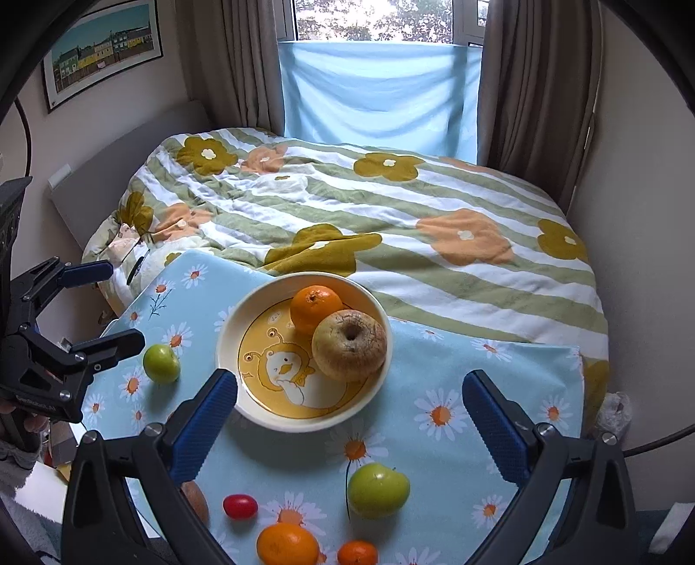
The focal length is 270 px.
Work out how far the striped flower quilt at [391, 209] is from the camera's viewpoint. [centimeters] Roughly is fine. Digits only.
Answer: 78
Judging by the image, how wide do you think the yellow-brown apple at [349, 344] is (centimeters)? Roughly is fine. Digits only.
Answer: 7
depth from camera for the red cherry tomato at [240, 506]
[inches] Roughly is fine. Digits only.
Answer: 7
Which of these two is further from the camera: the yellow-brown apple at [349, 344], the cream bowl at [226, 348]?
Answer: cream bowl
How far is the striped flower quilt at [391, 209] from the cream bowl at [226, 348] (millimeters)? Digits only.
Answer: 655
